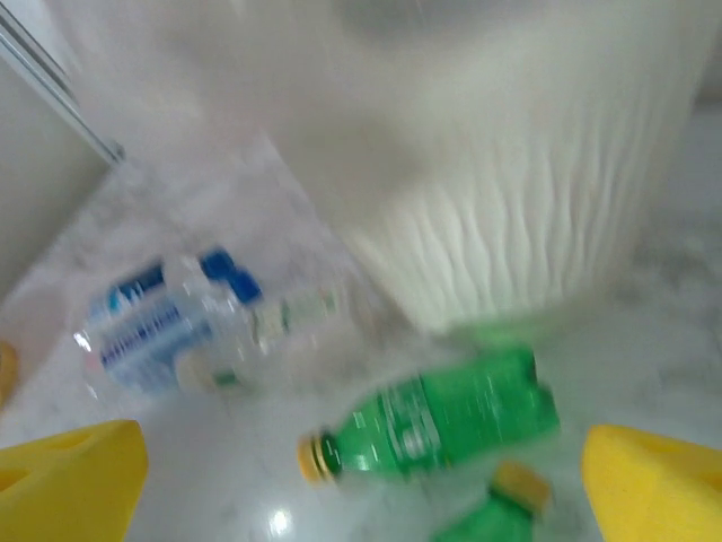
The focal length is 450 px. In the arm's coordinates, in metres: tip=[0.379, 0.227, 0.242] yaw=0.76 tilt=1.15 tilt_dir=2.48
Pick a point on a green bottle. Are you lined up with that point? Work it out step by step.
Green bottle: pixel (445, 417)
Going straight down, the gripper lands: below the picture
Offset right in the picture ≈ -0.005 m
Offset up in the picture ≈ 0.068 m
Picture right, in the arm's axes = (cos(yaw), sin(yaw)) = (cos(0.76), sin(0.76)) = (0.725, 0.689)
Picture up, in the arm's axes = (-sin(yaw), cos(yaw)) = (-0.689, 0.725)
Move = offset right × picture right + offset up × picture up = -0.005 × (0.725, 0.689) + 0.068 × (-0.689, 0.725) = (-0.050, 0.046) m
Target = tip + move = (0.379, 0.227) + (-0.050, 0.046) = (0.329, 0.273) m
Length of the move = √((-0.050)² + 0.046²) = 0.068 m
Lined up (within 0.02 m)? 0.068 ≥ 0.02, so no
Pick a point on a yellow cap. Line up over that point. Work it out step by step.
Yellow cap: pixel (514, 480)
Going straight down, the gripper lands: below the picture
Offset right in the picture ≈ 0.027 m
Offset up in the picture ≈ 0.035 m
Picture right, in the arm's axes = (cos(yaw), sin(yaw)) = (cos(0.76), sin(0.76)) = (0.725, 0.689)
Picture up, in the arm's axes = (-sin(yaw), cos(yaw)) = (-0.689, 0.725)
Move = offset right × picture right + offset up × picture up = 0.027 × (0.725, 0.689) + 0.035 × (-0.689, 0.725) = (-0.005, 0.044) m
Target = tip + move = (0.379, 0.227) + (-0.005, 0.044) = (0.374, 0.271) m
Length of the move = √((-0.005)² + 0.044²) = 0.044 m
Already lined up (within 0.02 m)? 0.044 ≥ 0.02, so no
